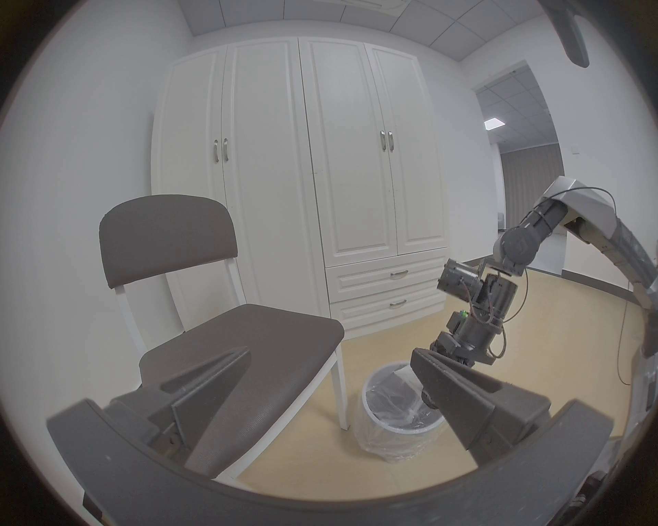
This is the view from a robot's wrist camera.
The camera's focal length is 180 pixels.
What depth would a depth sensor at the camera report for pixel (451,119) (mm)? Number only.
1360
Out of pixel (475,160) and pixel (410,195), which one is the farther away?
pixel (475,160)
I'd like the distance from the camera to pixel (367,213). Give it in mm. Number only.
834
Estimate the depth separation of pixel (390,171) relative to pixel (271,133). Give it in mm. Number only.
147
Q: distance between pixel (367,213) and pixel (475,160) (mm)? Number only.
1948
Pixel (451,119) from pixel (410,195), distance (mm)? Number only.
1617
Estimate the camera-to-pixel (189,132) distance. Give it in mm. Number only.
573
